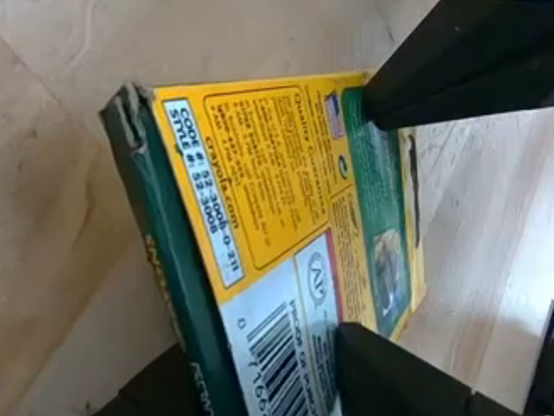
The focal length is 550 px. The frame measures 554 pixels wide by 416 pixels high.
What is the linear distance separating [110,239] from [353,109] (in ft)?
0.213

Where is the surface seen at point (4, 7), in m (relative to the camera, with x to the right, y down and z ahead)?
(-0.040, -0.029, 0.078)

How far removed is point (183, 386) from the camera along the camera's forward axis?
0.074 meters

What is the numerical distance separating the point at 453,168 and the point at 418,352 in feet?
0.209

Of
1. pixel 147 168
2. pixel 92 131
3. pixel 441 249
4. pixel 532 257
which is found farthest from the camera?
pixel 532 257

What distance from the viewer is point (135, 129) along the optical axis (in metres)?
0.068

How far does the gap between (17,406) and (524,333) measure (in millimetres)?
239

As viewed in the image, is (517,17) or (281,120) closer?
(281,120)

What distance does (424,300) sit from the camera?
0.182 meters

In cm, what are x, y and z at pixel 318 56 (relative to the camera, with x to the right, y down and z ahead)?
(1.0, -3.6, 13.5)

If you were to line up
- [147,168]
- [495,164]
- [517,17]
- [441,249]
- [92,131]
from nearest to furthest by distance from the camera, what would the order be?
[147,168], [92,131], [517,17], [441,249], [495,164]

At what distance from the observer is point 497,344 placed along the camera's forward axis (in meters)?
0.235

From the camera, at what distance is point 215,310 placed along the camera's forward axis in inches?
2.86

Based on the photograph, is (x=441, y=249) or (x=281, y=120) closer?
(x=281, y=120)

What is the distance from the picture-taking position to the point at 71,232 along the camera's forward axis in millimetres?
87

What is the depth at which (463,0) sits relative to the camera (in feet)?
0.417

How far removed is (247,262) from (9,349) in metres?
0.039

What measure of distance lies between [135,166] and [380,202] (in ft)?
0.268

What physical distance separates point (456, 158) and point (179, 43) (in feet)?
0.405

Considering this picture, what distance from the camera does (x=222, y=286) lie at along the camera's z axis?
0.074 metres

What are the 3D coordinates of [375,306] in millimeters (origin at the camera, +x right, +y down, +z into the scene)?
(22, 23, 126)

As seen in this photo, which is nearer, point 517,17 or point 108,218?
point 108,218

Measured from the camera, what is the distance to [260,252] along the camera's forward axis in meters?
0.084
